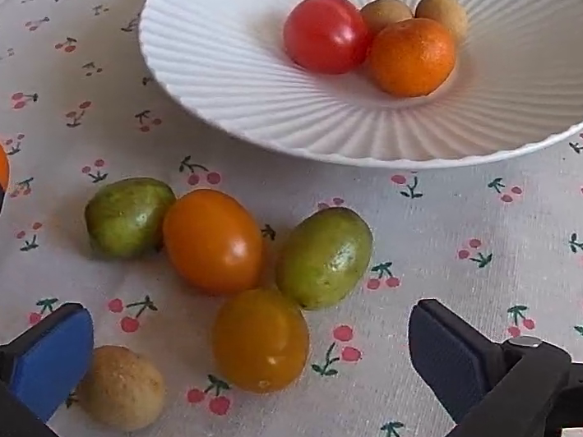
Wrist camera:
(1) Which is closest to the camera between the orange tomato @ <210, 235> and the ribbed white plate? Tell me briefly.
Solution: The orange tomato, it seems.
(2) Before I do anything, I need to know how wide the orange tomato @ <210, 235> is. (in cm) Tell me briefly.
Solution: 3.3 centimetres wide.
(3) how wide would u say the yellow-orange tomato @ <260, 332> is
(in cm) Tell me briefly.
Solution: Something like 2.8 centimetres.
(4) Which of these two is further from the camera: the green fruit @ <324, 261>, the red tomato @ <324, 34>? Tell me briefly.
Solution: The red tomato, by depth.
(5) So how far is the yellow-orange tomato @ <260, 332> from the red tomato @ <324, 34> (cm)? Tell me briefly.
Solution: Best guess: 14.2 centimetres.
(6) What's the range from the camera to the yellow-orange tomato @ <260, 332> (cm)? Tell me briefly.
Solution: The yellow-orange tomato @ <260, 332> sits about 16.9 centimetres away.
